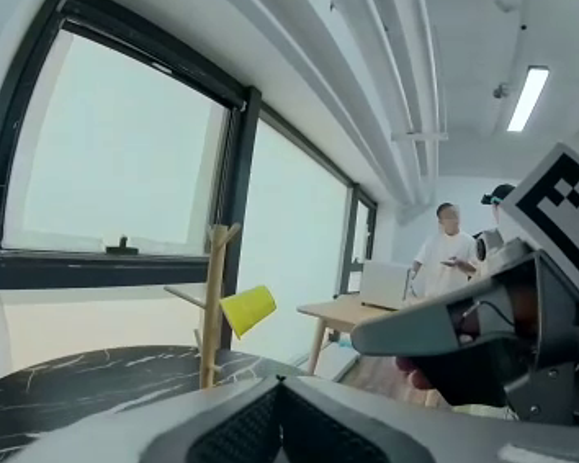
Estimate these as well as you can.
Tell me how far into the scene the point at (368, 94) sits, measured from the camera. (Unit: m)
1.418m
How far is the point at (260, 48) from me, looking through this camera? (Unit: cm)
86.7cm
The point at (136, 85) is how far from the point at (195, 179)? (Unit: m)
0.443m
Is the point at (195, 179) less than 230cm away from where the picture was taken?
yes
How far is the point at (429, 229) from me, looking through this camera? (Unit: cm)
360.0cm
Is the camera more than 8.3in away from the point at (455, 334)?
no
